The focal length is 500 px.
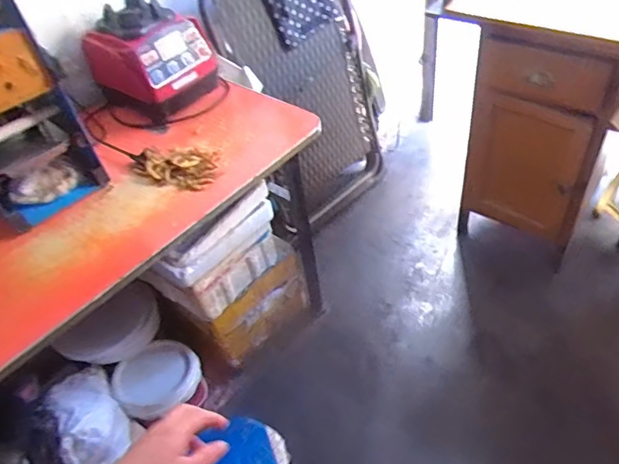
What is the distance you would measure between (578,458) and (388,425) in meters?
0.518

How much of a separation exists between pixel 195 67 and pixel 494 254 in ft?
3.943

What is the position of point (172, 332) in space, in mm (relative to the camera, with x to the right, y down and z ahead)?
(-410, 305, 1557)

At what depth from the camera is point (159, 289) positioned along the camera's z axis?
151.2cm

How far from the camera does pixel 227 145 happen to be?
1218mm

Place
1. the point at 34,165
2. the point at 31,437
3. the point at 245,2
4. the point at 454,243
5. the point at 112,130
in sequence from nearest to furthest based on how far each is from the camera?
the point at 34,165 < the point at 31,437 < the point at 112,130 < the point at 245,2 < the point at 454,243

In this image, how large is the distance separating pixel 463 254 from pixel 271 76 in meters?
0.952

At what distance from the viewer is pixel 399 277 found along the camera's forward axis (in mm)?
1869

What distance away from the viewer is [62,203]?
126.8 centimetres

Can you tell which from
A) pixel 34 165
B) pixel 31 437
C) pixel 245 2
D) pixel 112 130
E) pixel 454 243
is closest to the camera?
pixel 34 165

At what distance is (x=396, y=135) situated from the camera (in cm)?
247.5

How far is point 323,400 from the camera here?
1.567 m

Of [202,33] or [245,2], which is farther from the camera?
[245,2]

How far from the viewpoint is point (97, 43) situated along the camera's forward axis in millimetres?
1199

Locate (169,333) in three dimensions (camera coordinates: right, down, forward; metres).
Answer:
(-0.418, 0.310, 1.560)

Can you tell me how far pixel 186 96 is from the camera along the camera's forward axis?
139.0 centimetres

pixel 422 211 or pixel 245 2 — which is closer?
pixel 245 2

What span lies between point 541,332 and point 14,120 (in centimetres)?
159.1

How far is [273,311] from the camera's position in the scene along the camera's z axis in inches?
63.86

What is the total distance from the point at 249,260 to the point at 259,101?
0.507m

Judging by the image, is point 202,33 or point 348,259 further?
point 348,259

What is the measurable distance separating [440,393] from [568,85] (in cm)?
96.3

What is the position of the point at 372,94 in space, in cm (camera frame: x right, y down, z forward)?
(25.7, -54.6, 201.7)
